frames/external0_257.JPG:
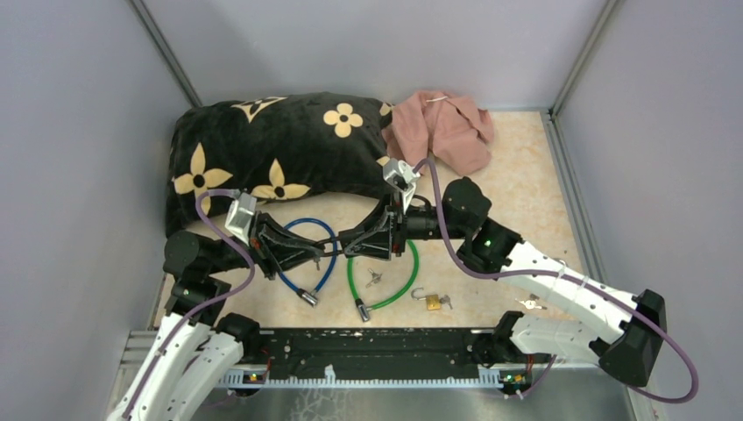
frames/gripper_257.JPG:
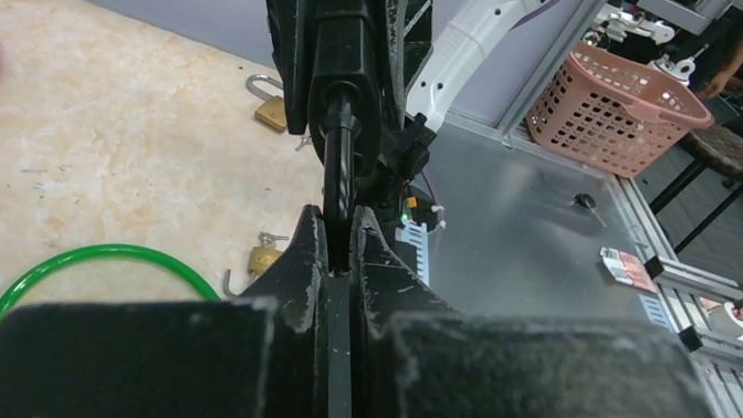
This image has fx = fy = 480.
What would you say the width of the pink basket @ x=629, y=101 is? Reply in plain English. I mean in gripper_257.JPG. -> The physical width of the pink basket @ x=629, y=101 comes out to 255 mm.
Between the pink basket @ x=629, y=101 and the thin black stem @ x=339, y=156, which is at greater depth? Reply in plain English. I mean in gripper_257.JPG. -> Of the pink basket @ x=629, y=101 and the thin black stem @ x=339, y=156, the camera is farther from the pink basket.
